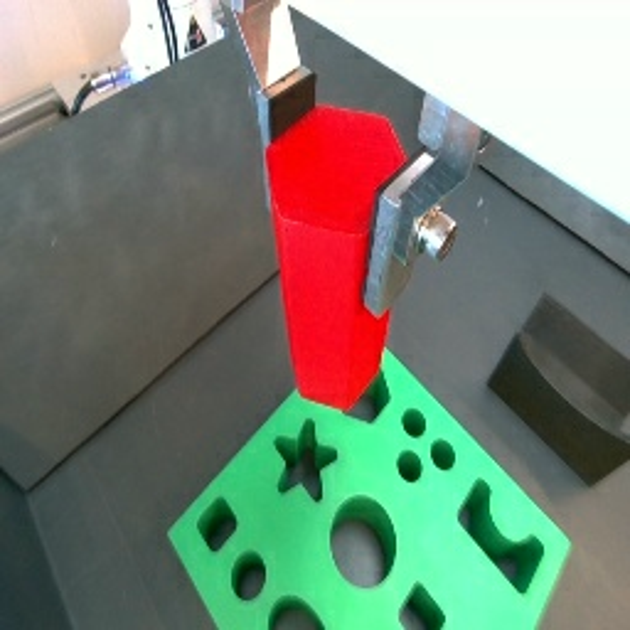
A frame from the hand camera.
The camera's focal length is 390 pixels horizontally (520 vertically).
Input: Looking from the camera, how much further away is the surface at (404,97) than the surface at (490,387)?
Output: 9.1 inches
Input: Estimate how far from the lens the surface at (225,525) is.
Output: 13.4 inches
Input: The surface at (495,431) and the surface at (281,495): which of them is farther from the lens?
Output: the surface at (495,431)
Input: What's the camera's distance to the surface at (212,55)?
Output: 16.4 inches
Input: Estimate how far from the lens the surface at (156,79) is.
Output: 15.4 inches
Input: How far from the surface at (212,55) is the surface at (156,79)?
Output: 2.6 inches
